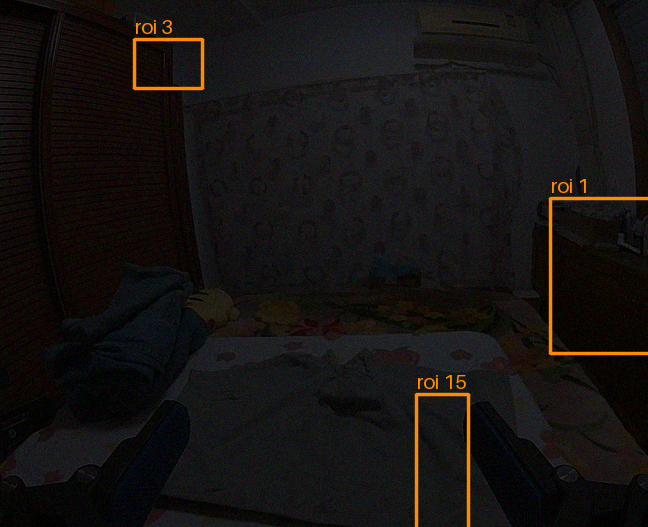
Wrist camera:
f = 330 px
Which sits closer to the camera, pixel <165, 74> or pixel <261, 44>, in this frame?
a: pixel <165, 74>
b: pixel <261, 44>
a
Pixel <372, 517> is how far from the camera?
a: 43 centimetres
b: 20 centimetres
b
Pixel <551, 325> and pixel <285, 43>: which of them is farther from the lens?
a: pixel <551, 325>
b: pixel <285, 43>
b
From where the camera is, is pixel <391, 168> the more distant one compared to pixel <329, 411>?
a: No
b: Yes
b
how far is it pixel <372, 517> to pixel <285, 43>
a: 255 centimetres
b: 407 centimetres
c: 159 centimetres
a
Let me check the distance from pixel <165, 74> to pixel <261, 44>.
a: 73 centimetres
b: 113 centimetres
b
